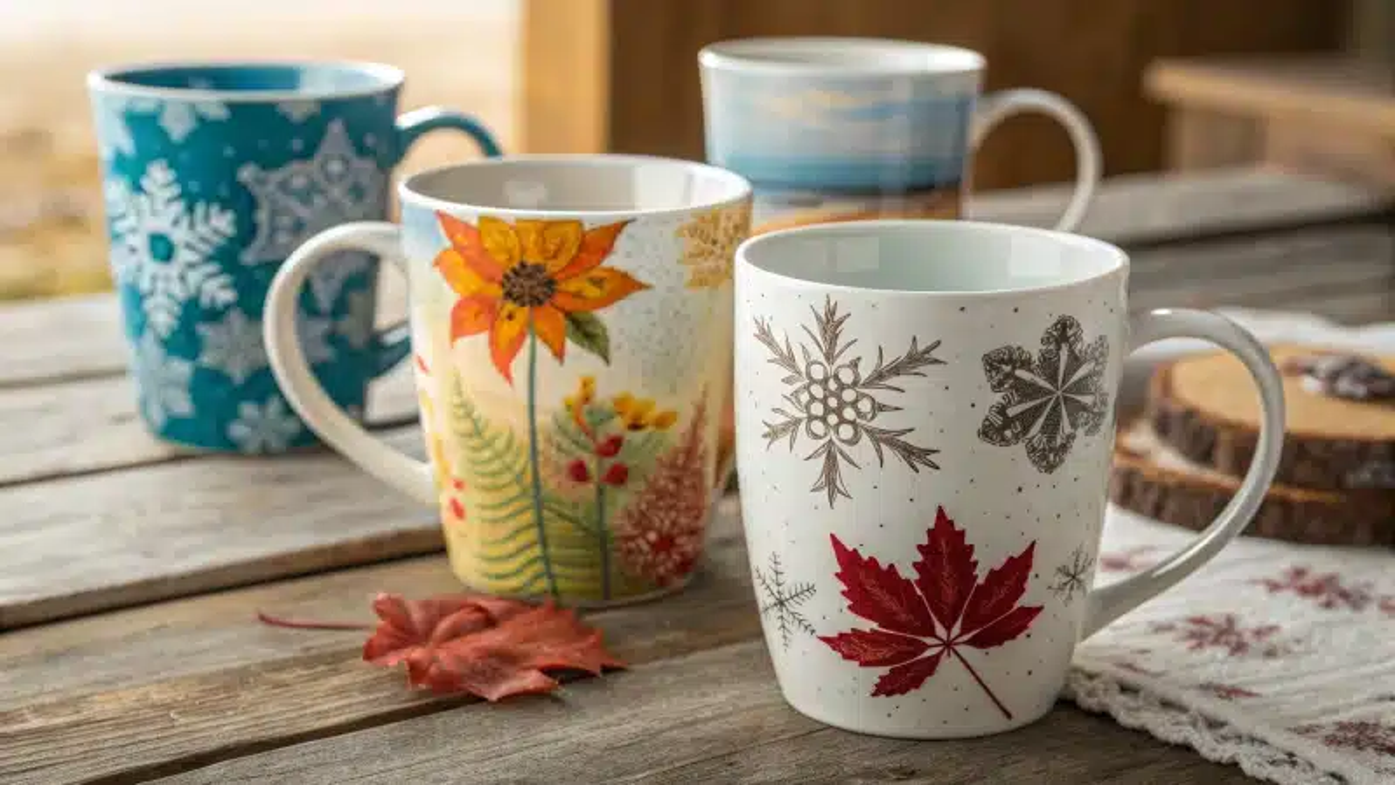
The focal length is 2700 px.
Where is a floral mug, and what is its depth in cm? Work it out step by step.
Pixel: (551, 365)
Edges: (527, 156), (583, 602)
Apparent size = sqrt((583 - 527)^2 + (602 - 156)^2) = 450 px
Actual size: about 11.0 cm
Depth = focal length * actual size / apparent size = 2700 * 11.0 / 450 = 66.0 cm
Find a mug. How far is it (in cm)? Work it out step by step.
Pixel: (945, 461)
Edges: (914, 733), (972, 225)
Apparent size = sqrt((972 - 914)^2 + (733 - 225)^2) = 511 px
Actual size: about 11.3 cm
Depth = focal length * actual size / apparent size = 2700 * 11.3 / 511 = 59.7 cm
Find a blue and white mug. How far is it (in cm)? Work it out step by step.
Pixel: (241, 225)
Edges: (217, 449), (269, 65)
Apparent size = sqrt((269 - 217)^2 + (449 - 65)^2) = 388 px
Actual size: about 11.1 cm
Depth = focal length * actual size / apparent size = 2700 * 11.1 / 388 = 77.2 cm
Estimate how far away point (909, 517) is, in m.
0.587
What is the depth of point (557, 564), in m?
0.673
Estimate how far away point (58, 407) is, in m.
0.830
